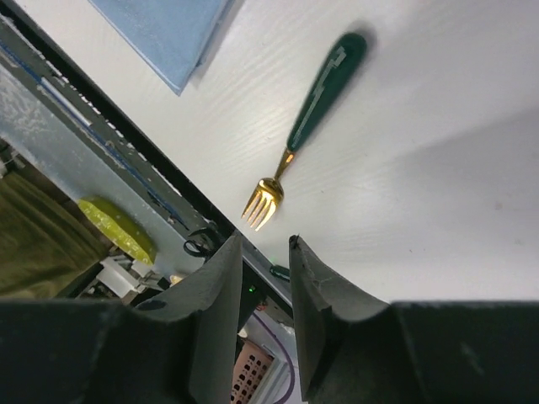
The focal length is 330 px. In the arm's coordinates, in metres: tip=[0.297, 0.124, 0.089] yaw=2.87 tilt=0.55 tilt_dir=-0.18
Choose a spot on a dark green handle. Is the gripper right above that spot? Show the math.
Dark green handle: at (347, 54)
Spot straight below the gripper: (336, 139)
Error right in the picture ≈ -0.001 m
Error up in the picture ≈ 0.055 m
Picture right, in the arm's axes = (cos(yaw), sin(yaw)) = (cos(2.87), sin(2.87)) = (-0.963, 0.268)
Picture up, in the arm's axes = (-sin(yaw), cos(yaw)) = (-0.268, -0.963)
Move = error right * picture right + error up * picture up = -0.001 * (-0.963, 0.268) + 0.055 * (-0.268, -0.963) = (-0.014, -0.053) m
Target = tip + move = (0.297, 0.124) + (-0.014, -0.053) = (0.283, 0.071) m
Distance to move = sqrt((-0.014)^2 + (-0.053)^2) = 0.055 m
Lined up (within 0.02 m)? 0.055 >= 0.02, so no
